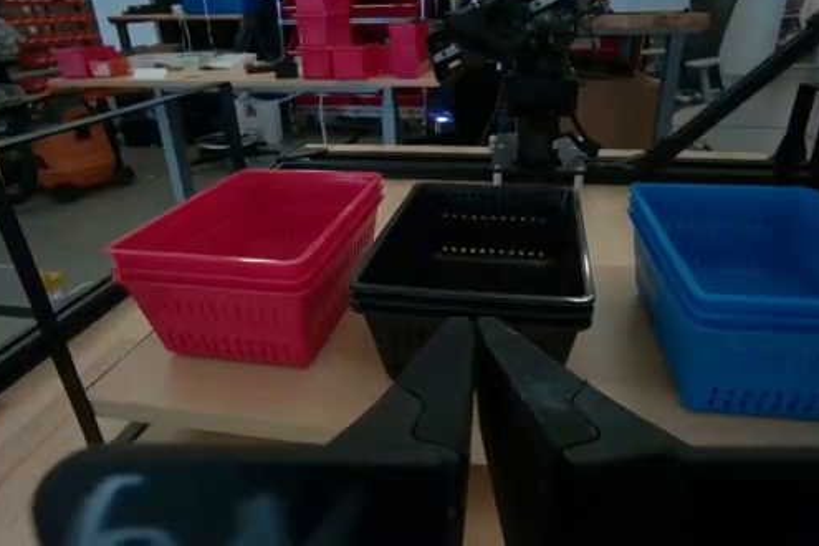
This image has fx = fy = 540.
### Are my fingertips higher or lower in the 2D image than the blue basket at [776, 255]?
lower

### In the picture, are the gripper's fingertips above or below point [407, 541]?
above

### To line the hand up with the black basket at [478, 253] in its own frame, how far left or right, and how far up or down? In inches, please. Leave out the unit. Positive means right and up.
1.0, -3.3

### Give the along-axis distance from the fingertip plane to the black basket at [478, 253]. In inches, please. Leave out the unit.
11.3

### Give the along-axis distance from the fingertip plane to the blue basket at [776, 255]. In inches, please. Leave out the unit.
9.6

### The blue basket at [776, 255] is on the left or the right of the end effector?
right

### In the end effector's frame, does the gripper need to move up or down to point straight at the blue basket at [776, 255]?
down

